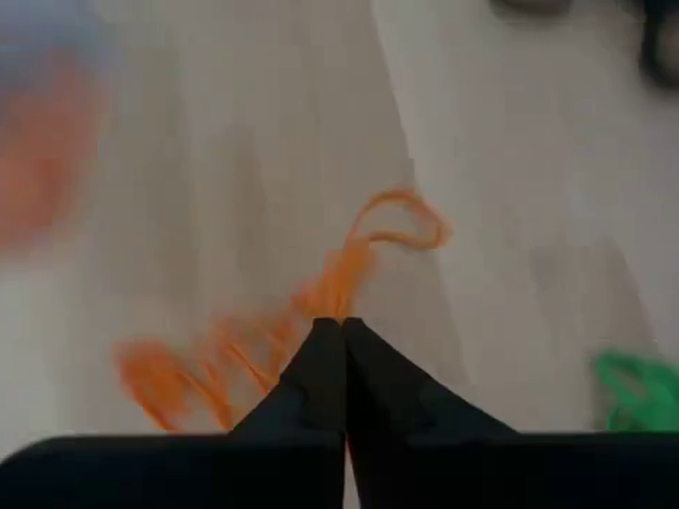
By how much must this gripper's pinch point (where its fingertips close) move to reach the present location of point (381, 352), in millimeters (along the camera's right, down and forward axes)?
(6, -2, -23)

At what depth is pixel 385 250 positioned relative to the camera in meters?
0.243

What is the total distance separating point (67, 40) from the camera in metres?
0.317

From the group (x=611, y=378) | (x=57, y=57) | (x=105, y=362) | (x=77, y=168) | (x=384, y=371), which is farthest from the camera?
(x=57, y=57)

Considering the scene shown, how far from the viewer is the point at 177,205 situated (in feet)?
0.873

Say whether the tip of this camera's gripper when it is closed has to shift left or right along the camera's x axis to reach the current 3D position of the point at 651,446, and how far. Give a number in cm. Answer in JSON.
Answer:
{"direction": "right", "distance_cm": 2.3}

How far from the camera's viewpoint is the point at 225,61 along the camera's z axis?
293 millimetres

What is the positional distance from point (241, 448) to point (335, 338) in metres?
0.059

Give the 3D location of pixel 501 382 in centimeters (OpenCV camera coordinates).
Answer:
(7.4, 5.9, 21.7)

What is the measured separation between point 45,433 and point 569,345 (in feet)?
0.883

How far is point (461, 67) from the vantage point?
0.270m

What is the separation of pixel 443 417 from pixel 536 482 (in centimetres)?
2.6

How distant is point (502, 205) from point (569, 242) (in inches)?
1.42

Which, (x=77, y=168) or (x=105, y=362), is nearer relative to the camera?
(x=105, y=362)

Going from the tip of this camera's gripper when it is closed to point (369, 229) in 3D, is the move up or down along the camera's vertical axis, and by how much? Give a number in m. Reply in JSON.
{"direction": "up", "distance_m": 0.033}

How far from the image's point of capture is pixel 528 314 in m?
0.225

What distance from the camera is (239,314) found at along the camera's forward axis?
241 mm

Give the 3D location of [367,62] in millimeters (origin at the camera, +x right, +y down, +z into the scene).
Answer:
(16, -116, 279)

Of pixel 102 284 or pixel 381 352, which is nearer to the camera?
pixel 381 352

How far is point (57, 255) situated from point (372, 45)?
0.759ft

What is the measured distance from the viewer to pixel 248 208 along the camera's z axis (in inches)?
10.22

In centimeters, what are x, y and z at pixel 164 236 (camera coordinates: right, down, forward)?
(-10.2, -1.0, 26.1)

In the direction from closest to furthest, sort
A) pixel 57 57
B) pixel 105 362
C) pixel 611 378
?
pixel 611 378
pixel 105 362
pixel 57 57

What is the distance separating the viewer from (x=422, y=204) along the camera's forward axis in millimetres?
248

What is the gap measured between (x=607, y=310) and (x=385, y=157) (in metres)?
0.133

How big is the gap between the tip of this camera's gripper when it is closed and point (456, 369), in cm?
12.8

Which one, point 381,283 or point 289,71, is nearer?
point 381,283
